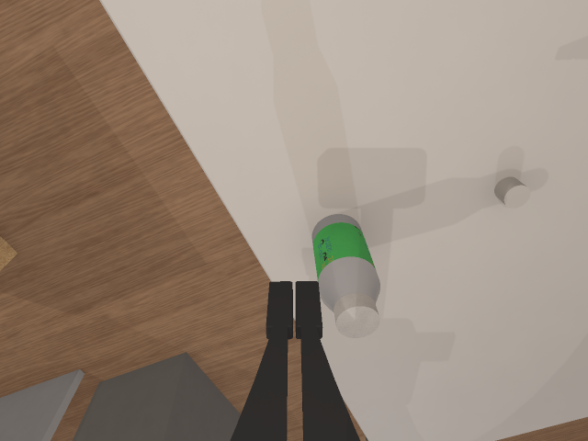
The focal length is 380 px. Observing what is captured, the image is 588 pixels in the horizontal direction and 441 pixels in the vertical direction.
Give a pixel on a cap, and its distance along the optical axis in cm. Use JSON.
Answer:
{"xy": [512, 192], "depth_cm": 31.7}

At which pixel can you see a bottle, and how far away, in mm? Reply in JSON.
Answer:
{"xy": [346, 275], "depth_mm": 272}

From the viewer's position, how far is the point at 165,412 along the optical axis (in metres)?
1.330

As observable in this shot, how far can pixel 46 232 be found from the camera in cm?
124.3

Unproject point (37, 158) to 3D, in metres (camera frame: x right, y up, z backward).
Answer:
(-0.752, 0.182, -1.115)

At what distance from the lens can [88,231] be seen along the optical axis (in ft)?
4.085

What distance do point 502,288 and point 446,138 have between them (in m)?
0.184

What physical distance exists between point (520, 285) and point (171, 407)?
4.254ft

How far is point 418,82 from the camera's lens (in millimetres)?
286

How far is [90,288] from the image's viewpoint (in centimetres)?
136.7

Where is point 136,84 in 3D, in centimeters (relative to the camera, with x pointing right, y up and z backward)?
(-42.2, 36.3, -102.1)

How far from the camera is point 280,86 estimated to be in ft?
0.932

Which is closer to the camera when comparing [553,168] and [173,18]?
[173,18]

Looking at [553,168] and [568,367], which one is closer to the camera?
[553,168]

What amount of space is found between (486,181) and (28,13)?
3.660ft

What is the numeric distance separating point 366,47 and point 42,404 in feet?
5.896

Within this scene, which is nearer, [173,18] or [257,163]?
[173,18]

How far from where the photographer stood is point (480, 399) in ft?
1.600

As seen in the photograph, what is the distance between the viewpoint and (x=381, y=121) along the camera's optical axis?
11.82 inches
